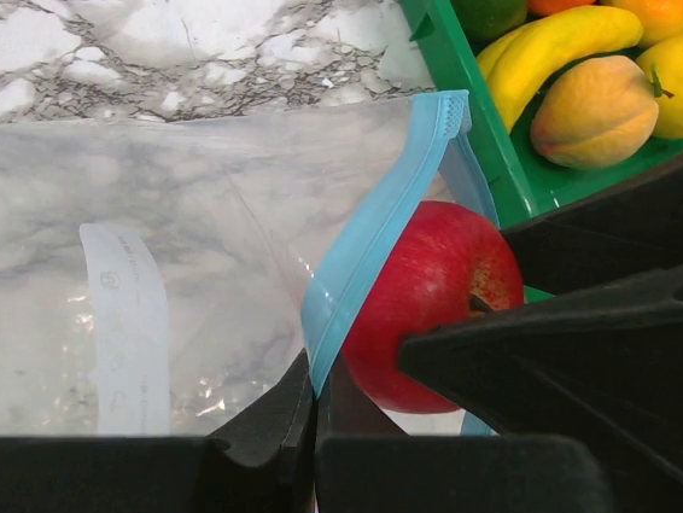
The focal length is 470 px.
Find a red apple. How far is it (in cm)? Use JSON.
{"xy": [451, 256], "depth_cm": 15.0}
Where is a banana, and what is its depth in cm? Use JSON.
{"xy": [577, 33], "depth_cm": 31.5}
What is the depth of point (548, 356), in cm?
11.2
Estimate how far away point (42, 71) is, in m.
0.312
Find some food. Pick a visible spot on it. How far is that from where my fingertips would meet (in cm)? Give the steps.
Where the fingertips would meet: pixel (322, 355), depth ~ 14.9 cm
Food: pixel (599, 111), depth ~ 31.7 cm
Ahead = object depth - fingertip depth = 31.7 - 14.9 = 16.8 cm
Right of the fingertips ~ 17.9 cm
Down from the fingertips ~ -14.3 cm
Distance = sqrt(ahead**2 + right**2 + down**2) = sqrt(16.8**2 + 17.9**2 + (-14.3)**2) = 28.4 cm
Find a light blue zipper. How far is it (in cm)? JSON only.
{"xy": [325, 322], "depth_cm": 11.6}
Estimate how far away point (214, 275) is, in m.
0.325
